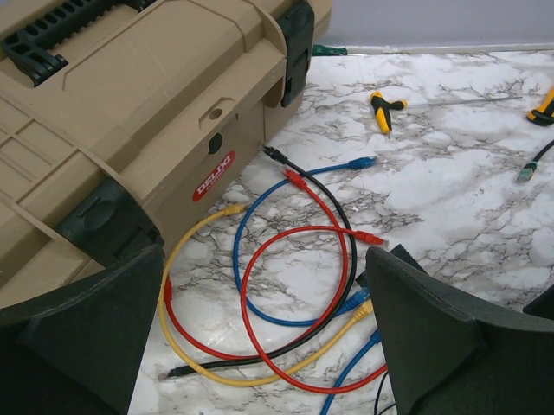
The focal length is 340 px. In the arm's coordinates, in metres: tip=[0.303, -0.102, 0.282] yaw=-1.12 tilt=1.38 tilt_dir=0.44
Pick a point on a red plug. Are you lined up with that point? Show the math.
Red plug: at (291, 175)
Spot straight below the gripper: (270, 342)
Error right in the picture ≈ 0.027 m
Error up in the picture ≈ 0.212 m
Picture right, in the arm's axes = (cos(yaw), sin(yaw)) = (cos(-1.12), sin(-1.12)) = (0.436, -0.900)
Picture up, in the arm's axes = (-sin(yaw), cos(yaw)) = (0.900, 0.436)
Move = error right · picture right + error up · picture up = 0.027 · (0.436, -0.900) + 0.212 · (0.900, 0.436) = (0.203, 0.068) m
Target = tip + move = (0.303, -0.102) + (0.203, 0.068) = (0.506, -0.034) m
Length of the move = √(0.203² + 0.068²) = 0.214 m
Lined up (within 0.02 m)? 0.214 ≥ 0.02, so no
